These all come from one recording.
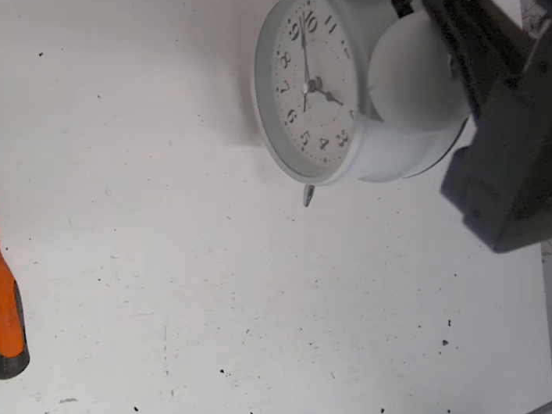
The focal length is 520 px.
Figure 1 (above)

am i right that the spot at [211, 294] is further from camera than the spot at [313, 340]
No.
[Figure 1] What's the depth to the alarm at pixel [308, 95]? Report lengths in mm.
317 mm.
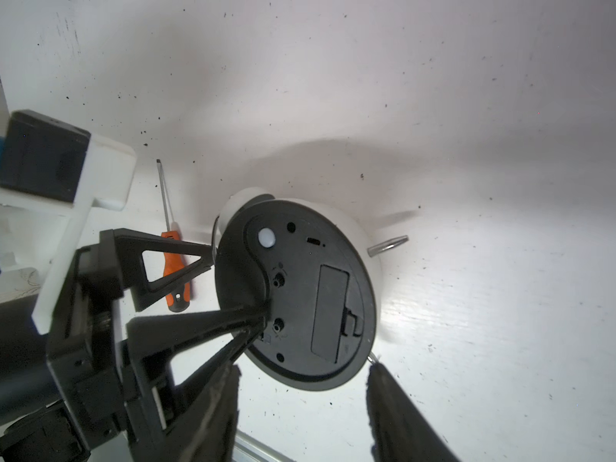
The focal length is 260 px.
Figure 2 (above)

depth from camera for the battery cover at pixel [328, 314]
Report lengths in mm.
151 mm.
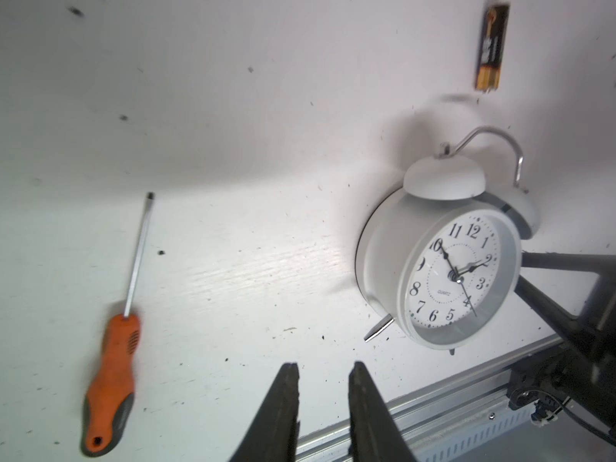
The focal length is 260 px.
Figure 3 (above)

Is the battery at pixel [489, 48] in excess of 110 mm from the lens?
Yes.
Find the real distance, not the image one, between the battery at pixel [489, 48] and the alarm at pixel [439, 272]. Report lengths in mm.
154 mm.
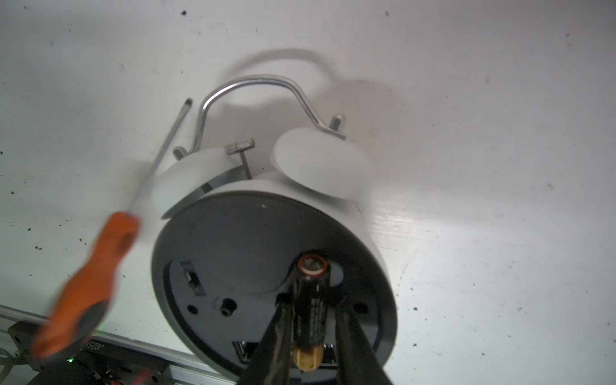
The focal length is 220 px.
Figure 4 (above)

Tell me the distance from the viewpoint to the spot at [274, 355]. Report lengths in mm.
65 mm.
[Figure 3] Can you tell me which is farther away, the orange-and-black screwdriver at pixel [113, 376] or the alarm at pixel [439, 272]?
The alarm.
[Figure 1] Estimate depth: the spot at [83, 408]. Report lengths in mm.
257 mm.
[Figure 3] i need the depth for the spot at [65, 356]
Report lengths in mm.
172 mm.
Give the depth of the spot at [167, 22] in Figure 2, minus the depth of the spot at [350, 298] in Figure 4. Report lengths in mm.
145 mm.
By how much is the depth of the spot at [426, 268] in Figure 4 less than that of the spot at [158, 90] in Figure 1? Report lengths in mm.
178 mm.
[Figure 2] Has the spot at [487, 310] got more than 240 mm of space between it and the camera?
No.
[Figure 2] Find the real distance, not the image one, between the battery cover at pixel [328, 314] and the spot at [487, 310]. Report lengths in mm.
98 mm.
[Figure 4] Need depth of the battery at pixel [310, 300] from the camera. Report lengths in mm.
81 mm.
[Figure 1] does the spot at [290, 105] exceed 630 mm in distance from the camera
No.
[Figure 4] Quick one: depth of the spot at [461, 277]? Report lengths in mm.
138 mm.
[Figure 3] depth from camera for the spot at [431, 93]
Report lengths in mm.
181 mm.
